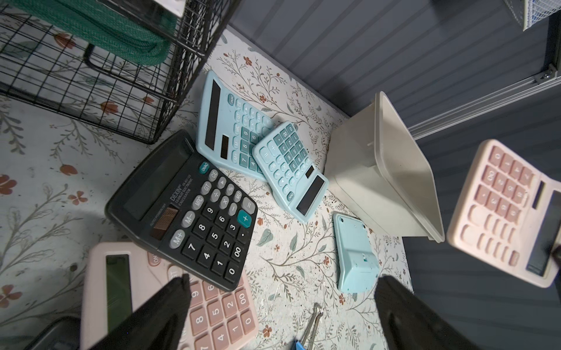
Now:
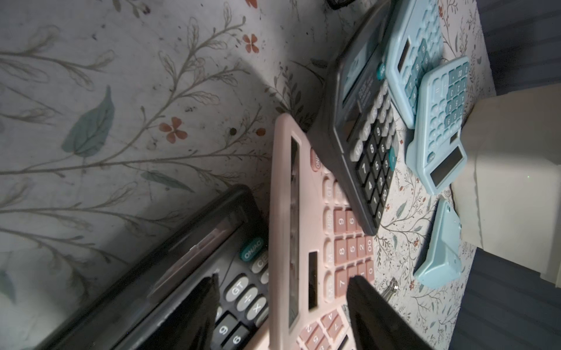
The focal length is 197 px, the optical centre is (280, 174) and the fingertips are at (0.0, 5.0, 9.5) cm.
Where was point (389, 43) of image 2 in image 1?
[198, 151]
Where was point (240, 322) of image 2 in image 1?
out of view
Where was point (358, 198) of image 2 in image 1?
[195, 270]
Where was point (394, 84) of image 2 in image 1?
[226, 166]
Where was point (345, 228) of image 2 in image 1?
[204, 297]
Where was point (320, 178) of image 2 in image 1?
[163, 268]
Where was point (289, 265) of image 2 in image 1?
out of view
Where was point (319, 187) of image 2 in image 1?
[163, 275]
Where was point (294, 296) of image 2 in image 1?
out of view
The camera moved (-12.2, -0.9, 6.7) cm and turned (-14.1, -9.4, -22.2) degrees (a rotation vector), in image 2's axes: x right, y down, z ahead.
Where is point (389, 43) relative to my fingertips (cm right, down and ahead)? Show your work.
Match in image 1: (198, 151)
Lens distortion: small
Without the rotation = (198, 151) rotated by (14.1, 9.4, 22.2) degrees = (253, 78)
Parallax in x = 253 - 389 = -136 px
Pixels from centre = 253 - 280 = -27 px
Depth = (focal length * move right - pixels from centre * move ahead) / parallax = (197 * (-12.2) - (-27) * 6.7) / (-136) = (-2403.4 - (-180.9)) / (-136) = -2222.5 / (-136) = 16.3 cm
Right of the camera ~ 9.1 cm
Down from the camera ~ -10.2 cm
Offset = (right, down, depth) - fingertips = (9.1, -10.2, 16.3) - (0.0, 5.0, 9.5) = (9.1, -15.2, 6.8) cm
Between the fingers? no
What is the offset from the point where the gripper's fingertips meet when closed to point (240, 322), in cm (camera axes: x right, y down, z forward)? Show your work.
Match in image 1: out of view, so can't triangulate
Depth ~ 13.9 cm
Right of the camera ~ -2.8 cm
Down from the camera ~ 9.8 cm
Offset = (right, down, depth) - fingertips = (-2.8, 9.8, 13.9) - (0.0, 5.0, 9.5) = (-2.8, 4.8, 4.4) cm
Between the fingers? no
